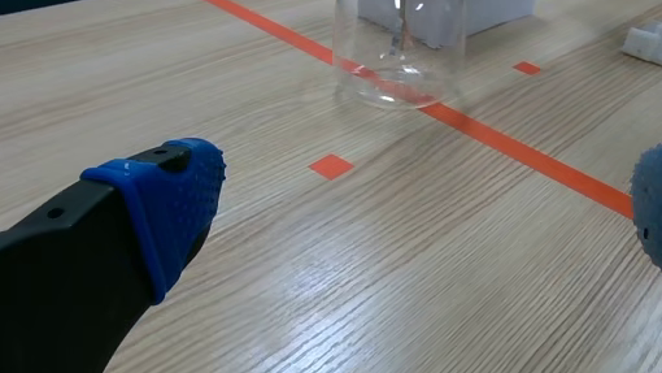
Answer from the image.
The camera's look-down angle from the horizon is 39 deg.
